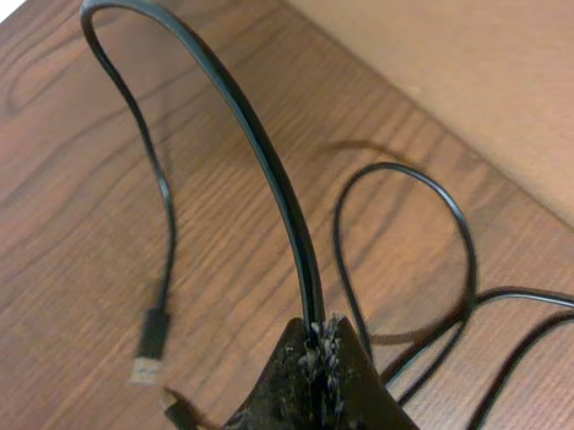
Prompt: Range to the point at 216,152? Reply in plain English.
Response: Seen from the camera, the point at 216,152 lies at a depth of 26.3 centimetres.

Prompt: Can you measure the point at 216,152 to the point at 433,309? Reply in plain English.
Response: Measured in 3D, the distance from the point at 216,152 to the point at 433,309 is 16.8 centimetres.

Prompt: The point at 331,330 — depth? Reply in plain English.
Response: Looking through the camera, the point at 331,330 is about 8.4 centimetres away.

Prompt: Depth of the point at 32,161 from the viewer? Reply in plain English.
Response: Along the camera's viewing axis, the point at 32,161 is 27.2 centimetres out.

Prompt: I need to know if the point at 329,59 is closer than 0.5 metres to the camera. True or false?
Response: true

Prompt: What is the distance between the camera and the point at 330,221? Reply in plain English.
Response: In this image, the depth of the point at 330,221 is roughly 24.8 centimetres.

